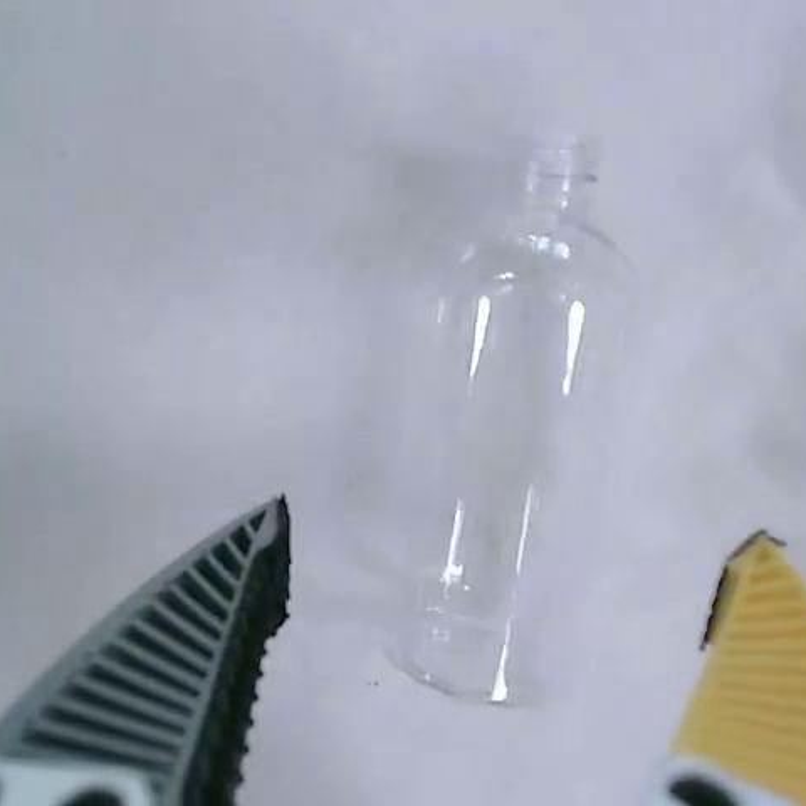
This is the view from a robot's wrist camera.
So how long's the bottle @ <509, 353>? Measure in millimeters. 136 mm
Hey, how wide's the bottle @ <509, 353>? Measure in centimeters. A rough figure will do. 5 cm
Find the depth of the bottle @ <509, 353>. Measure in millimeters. 182 mm
